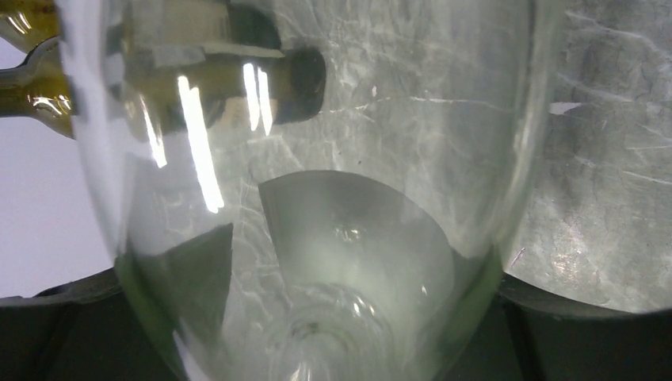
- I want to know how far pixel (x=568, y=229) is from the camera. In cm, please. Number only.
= 21.0
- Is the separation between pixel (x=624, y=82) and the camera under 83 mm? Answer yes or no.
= No.
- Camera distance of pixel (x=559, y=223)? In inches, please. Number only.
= 8.4
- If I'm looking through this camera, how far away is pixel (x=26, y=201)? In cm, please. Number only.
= 48.7
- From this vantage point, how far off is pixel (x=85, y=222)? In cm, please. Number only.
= 54.0
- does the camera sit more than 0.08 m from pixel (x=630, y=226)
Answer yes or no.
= Yes.
